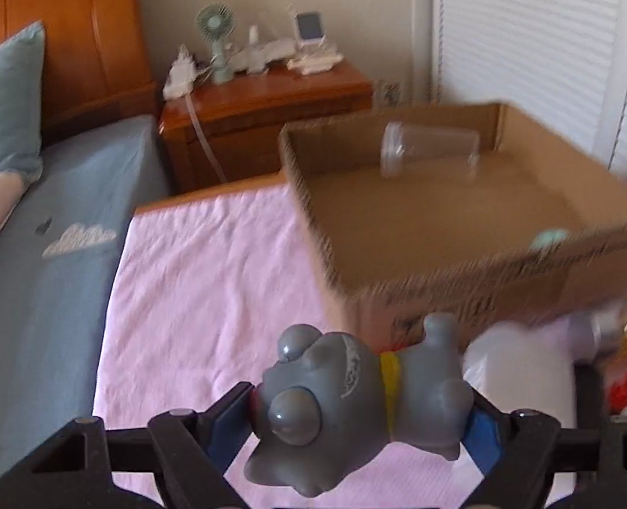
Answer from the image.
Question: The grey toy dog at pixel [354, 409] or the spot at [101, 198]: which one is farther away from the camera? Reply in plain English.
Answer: The farther one is the spot at [101, 198].

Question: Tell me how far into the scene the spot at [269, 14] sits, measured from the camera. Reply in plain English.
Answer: The camera is 1.119 m from the spot at [269, 14].

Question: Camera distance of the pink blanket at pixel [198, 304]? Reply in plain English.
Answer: 0.337 m.

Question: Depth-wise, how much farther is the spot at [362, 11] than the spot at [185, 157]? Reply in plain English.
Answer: Looks like 0.258 m.

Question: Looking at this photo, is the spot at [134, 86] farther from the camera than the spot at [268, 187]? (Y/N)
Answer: Y

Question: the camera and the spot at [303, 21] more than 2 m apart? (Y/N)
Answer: N

